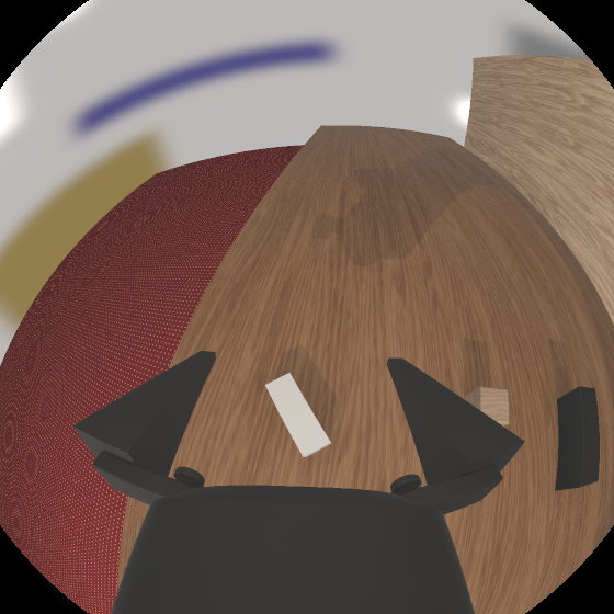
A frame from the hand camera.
Left or right: which way must the jaws travel to line up with the cube at (491, 402)? Right
Does the spot at (485, 236) sit on the left-hand side of the gripper in this picture? No
Quick one: fingertip distance to the block at (297, 416)? Measure in mm. ~78 mm
